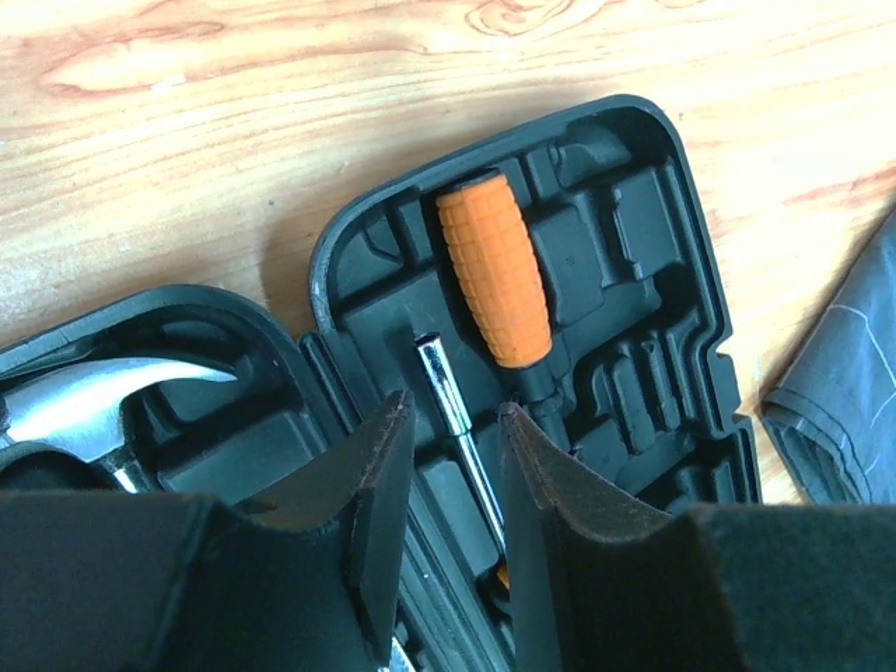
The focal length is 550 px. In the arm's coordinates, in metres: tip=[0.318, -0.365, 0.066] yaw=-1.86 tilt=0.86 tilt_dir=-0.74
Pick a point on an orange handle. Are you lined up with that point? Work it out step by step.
Orange handle: pixel (486, 237)
Going straight down, the gripper lands at: (417, 389)
Gap right in the image ≈ 0.019 m
Gap up in the image ≈ 0.047 m
Image right, in the arm's axes = (cos(yaw), sin(yaw)) = (cos(-1.86), sin(-1.86)) = (-0.285, -0.958)
Image up, in the arm's axes = (-sin(yaw), cos(yaw)) = (0.958, -0.285)
Move = gap right * image right + gap up * image up = 0.019 * (-0.285, -0.958) + 0.047 * (0.958, -0.285) = (0.040, -0.032) m
Goal = tip + move = (0.318, -0.365) + (0.040, -0.032) = (0.358, -0.397) m
Length of the move = sqrt(0.040^2 + (-0.032)^2) = 0.051 m
Lined up (within 0.02 m)? 0.051 >= 0.02, so no
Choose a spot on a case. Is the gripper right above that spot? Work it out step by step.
Case: pixel (646, 399)
Going straight down, the gripper lands at: (417, 389)
Gap right in the image ≈ 0.101 m
Gap up in the image ≈ -0.013 m
Image right, in the arm's axes = (cos(yaw), sin(yaw)) = (cos(-1.86), sin(-1.86)) = (-0.285, -0.958)
Image up, in the arm's axes = (-sin(yaw), cos(yaw)) = (0.958, -0.285)
Move = gap right * image right + gap up * image up = 0.101 * (-0.285, -0.958) + (-0.013) * (0.958, -0.285) = (-0.041, -0.093) m
Goal = tip + move = (0.318, -0.365) + (-0.041, -0.093) = (0.277, -0.458) m
Length of the move = sqrt((-0.041)^2 + (-0.093)^2) = 0.102 m
Lined up (within 0.02 m)? 0.102 >= 0.02, so no
